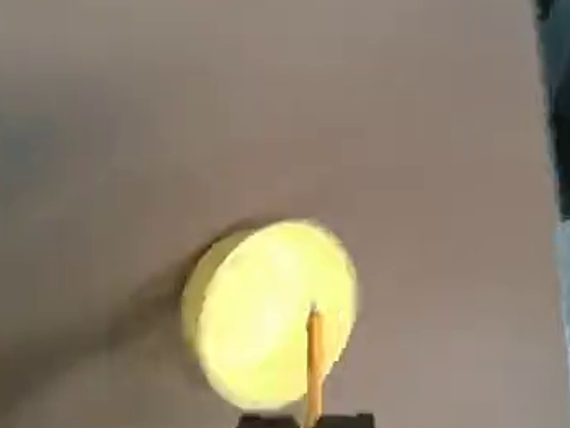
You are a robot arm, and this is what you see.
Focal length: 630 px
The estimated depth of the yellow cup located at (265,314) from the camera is forty-four centimetres.
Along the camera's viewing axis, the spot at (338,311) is forty-three centimetres out.
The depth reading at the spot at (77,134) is thirty-five centimetres.
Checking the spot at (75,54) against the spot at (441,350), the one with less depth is the spot at (75,54).
